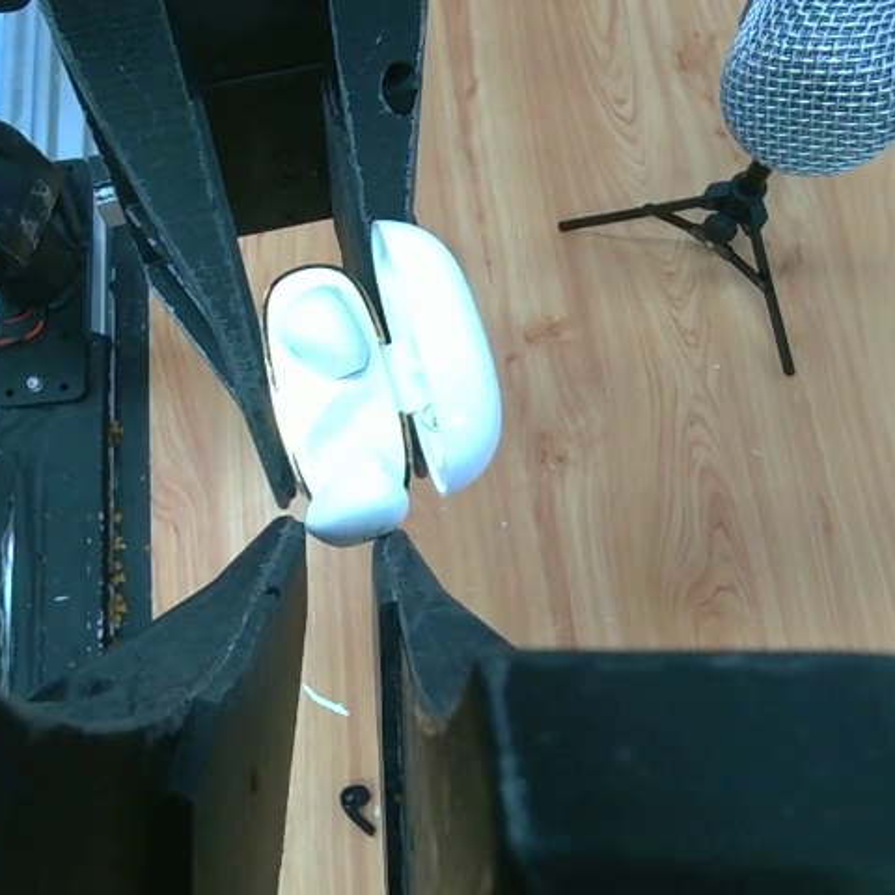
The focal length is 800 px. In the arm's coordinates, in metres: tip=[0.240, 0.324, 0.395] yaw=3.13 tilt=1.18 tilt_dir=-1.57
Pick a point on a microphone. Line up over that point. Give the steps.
Microphone: pixel (839, 66)
Where the gripper would land: (336, 539)
Offset right in the image: about 0.103 m
Offset up in the image: about 0.094 m
Image right, in the arm's axes = (cos(yaw), sin(yaw)) = (cos(3.13), sin(3.13)) = (-1.000, 0.012)
Image up, in the arm's axes = (-sin(yaw), cos(yaw)) = (-0.012, -1.000)
Move = offset right * image right + offset up * image up = 0.103 * (-1.000, 0.012) + 0.094 * (-0.012, -1.000) = (-0.104, -0.093) m
Target = tip + move = (0.240, 0.324) + (-0.104, -0.093) = (0.136, 0.231) m
Distance to move = sqrt((-0.104)^2 + (-0.093)^2) = 0.140 m
Lined up to begin with (within 0.02 m)? 0.140 >= 0.02, so no
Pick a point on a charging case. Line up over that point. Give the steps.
Charging case: pixel (373, 383)
Where the gripper would land: (336, 539)
Offset right in the image: about 0.008 m
Offset up in the image: about 0.028 m
Image right, in the arm's axes = (cos(yaw), sin(yaw)) = (cos(3.13), sin(3.13)) = (-1.000, 0.012)
Image up, in the arm's axes = (-sin(yaw), cos(yaw)) = (-0.012, -1.000)
Move = offset right * image right + offset up * image up = 0.008 * (-1.000, 0.012) + 0.028 * (-0.012, -1.000) = (-0.008, -0.028) m
Target = tip + move = (0.240, 0.324) + (-0.008, -0.028) = (0.232, 0.296) m
Distance to move = sqrt((-0.008)^2 + (-0.028)^2) = 0.029 m
Lined up to begin with (within 0.02 m)? 0.029 >= 0.02, so no
